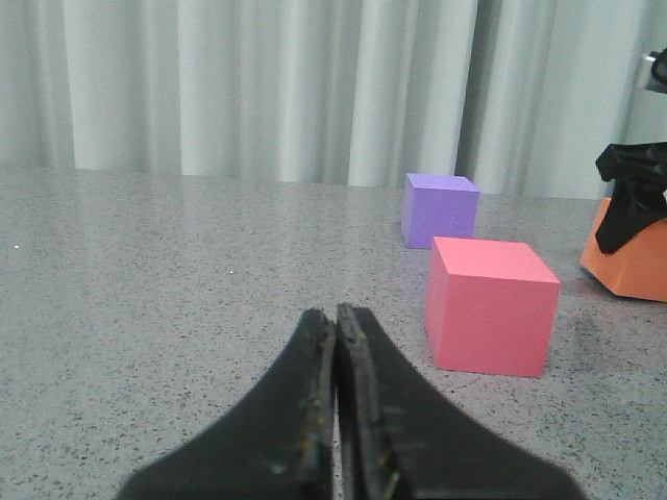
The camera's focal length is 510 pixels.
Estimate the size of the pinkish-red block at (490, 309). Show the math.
Real span ≈ 8.2 cm
Edge pixels: (485, 372), (497, 241)
Span in pixels = √((497 - 485)² + (372 - 241)²) = 132 px
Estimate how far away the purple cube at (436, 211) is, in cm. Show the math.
Real span ≈ 6.8 cm
Edge pixels: (403, 210), (475, 214)
Span in pixels = √((475 - 403)² + (214 - 210)²) = 72 px
Depth = focal length × real span / span in pixels = 510 × 6.8 / 72 = 48.2 cm
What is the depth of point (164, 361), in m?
0.290
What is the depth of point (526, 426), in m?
0.256
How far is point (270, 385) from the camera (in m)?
0.084
